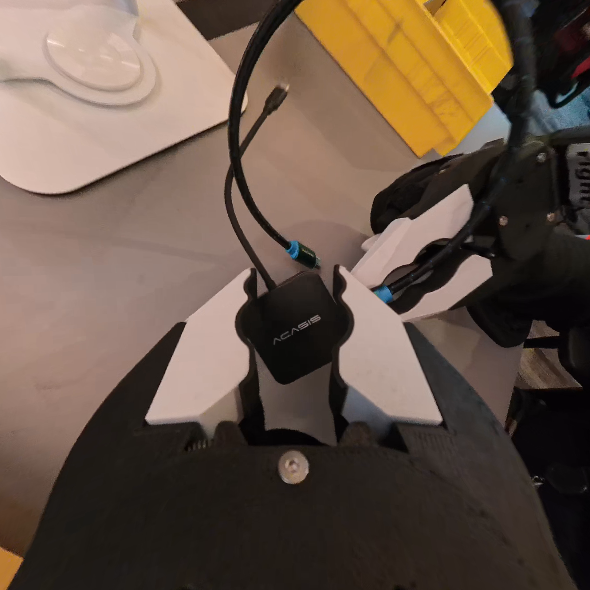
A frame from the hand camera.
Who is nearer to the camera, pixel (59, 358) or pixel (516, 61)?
pixel (516, 61)

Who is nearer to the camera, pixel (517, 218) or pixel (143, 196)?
pixel (517, 218)

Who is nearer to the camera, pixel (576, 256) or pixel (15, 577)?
pixel (15, 577)

